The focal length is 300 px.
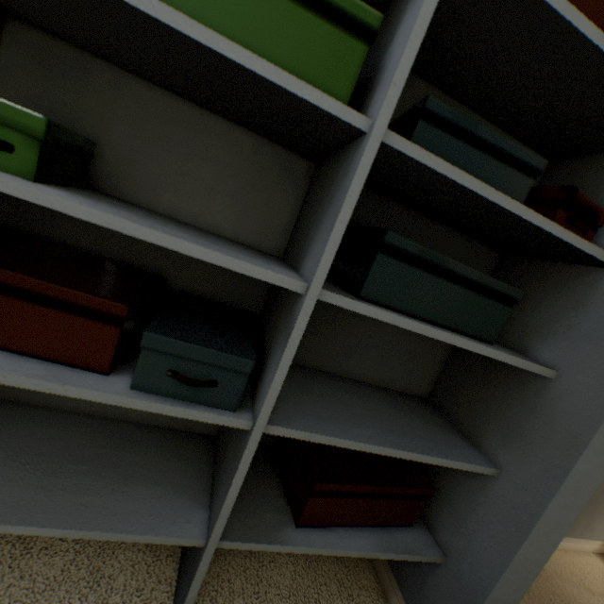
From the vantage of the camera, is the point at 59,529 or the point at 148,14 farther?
the point at 59,529

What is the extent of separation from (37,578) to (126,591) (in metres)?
0.21

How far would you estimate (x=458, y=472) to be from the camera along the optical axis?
91cm

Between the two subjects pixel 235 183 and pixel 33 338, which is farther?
pixel 235 183

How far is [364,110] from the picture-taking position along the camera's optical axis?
1.81 ft

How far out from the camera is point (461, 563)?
821 mm

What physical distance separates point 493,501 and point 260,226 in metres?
0.96

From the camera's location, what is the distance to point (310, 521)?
0.79 meters

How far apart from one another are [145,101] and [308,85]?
455 mm

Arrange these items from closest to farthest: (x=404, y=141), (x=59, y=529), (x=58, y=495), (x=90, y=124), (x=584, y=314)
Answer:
(x=404, y=141) < (x=59, y=529) < (x=58, y=495) < (x=90, y=124) < (x=584, y=314)

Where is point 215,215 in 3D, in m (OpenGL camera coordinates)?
(-0.23, 0.23, -0.79)

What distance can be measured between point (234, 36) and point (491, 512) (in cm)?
118

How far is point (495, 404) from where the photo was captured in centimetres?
87

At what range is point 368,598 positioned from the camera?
0.99 metres

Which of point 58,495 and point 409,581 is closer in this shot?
point 58,495

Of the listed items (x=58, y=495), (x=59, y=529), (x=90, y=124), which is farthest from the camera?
(x=90, y=124)

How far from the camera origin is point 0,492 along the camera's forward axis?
0.61 meters

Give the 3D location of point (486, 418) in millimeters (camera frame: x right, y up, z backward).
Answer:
(539, -340, -882)

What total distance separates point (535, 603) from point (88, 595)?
1.61 meters

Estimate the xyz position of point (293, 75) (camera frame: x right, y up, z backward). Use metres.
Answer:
(-0.01, 0.36, -0.48)

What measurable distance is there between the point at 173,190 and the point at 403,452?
2.79ft

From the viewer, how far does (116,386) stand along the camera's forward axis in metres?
0.56

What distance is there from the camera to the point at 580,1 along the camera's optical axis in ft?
1.86
